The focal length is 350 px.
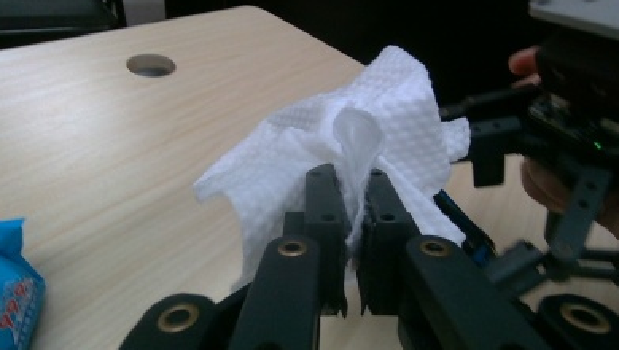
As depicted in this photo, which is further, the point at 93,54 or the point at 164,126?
the point at 93,54

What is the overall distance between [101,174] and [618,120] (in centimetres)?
31.1

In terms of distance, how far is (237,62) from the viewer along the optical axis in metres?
0.419

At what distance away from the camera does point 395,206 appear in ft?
0.268

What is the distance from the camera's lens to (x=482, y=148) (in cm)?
18.4

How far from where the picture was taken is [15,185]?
234 mm

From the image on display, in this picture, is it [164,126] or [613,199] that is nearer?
[613,199]

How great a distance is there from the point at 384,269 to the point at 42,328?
0.652 ft

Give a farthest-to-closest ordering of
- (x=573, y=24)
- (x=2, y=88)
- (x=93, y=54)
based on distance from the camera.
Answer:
(x=93, y=54) → (x=2, y=88) → (x=573, y=24)

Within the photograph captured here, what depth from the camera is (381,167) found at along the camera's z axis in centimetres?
10.5

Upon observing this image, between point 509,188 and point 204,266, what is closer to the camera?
point 204,266

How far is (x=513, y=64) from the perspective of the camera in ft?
0.607

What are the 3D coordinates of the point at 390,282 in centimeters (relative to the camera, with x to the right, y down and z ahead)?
(1.8, 2.4, 7.8)

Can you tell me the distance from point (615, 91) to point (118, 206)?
0.284 metres

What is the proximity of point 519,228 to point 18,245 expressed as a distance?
0.387 m

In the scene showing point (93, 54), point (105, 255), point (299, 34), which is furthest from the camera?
point (299, 34)

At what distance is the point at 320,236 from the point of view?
0.250ft

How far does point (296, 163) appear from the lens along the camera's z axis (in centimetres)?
10.7

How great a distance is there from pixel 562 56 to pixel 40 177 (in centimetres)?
31.9

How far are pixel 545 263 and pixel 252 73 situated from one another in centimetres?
35.2

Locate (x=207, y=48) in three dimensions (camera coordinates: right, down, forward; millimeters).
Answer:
(-127, -157, 425)

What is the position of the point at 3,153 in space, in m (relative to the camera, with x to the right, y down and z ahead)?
(-0.223, -0.016, 0.249)

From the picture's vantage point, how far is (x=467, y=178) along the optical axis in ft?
1.204
